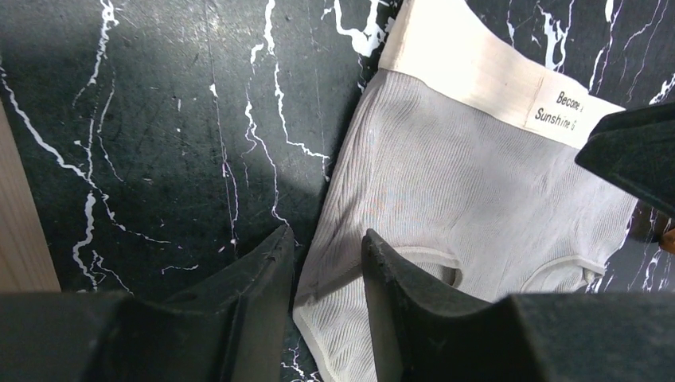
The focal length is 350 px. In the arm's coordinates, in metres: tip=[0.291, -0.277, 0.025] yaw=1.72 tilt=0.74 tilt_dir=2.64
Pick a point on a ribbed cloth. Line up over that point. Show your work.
Ribbed cloth: at (472, 191)
Where the gripper would land: (320, 231)
Gap right in the picture: about 0.097 m
Gap up in the picture: about 0.005 m
Picture right, in the arm's axes = (cos(yaw), sin(yaw)) = (cos(1.72), sin(1.72)) = (-0.149, 0.989)
Picture up, in the arm's axes = (-sin(yaw), cos(yaw)) = (-0.989, -0.149)
Move = gap right * picture right + gap up * picture up = 0.097 * (-0.149, 0.989) + 0.005 * (-0.989, -0.149) = (-0.019, 0.095) m
Goal = tip + move = (0.291, -0.277) + (-0.019, 0.095) = (0.272, -0.182) m
Length of the move = sqrt((-0.019)^2 + 0.095^2) = 0.097 m
Lined up before moving (within 0.02 m)? 0.097 >= 0.02, so no
